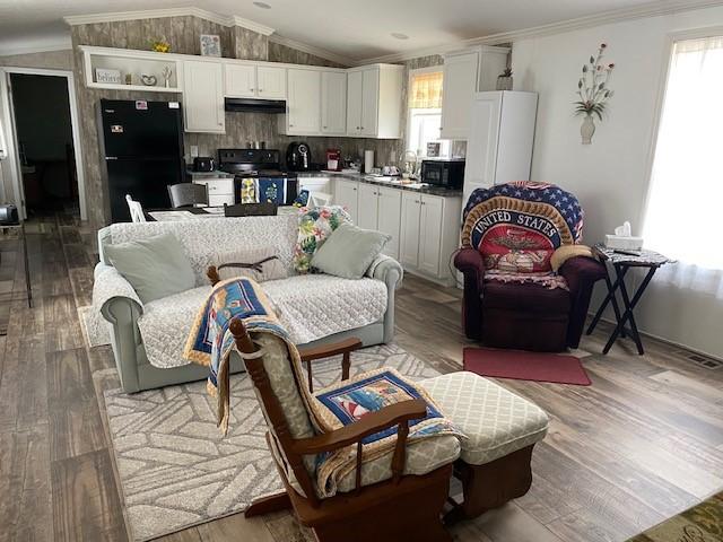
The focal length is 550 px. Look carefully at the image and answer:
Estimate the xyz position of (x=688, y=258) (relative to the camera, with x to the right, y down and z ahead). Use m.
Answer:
(2.27, -0.09, 3.83)

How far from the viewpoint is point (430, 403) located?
2062mm

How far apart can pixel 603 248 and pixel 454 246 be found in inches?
63.6

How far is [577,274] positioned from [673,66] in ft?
5.25

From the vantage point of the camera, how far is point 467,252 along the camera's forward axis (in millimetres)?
4023

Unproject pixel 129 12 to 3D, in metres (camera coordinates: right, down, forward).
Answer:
(-2.61, -2.90, 6.18)

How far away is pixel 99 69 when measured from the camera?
614cm

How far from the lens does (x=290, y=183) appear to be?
22.1ft

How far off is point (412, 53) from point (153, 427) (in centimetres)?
514

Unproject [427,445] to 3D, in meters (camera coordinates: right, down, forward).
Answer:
(0.22, 0.58, 1.84)

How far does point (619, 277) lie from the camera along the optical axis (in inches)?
151

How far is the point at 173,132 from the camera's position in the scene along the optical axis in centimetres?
615

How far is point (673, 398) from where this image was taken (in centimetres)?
320

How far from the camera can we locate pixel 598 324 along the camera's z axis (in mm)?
4441

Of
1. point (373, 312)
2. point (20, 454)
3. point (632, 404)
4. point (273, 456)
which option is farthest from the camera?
point (373, 312)

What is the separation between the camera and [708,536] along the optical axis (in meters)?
1.47

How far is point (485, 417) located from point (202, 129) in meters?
5.61

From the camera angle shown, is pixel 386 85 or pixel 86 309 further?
pixel 386 85

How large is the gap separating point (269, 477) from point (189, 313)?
1.09 meters

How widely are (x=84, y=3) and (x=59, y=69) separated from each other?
2.72m

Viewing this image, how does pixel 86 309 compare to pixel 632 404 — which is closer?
pixel 632 404

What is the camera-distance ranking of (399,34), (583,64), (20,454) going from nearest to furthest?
(20,454), (583,64), (399,34)

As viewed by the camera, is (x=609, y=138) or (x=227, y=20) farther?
(x=227, y=20)
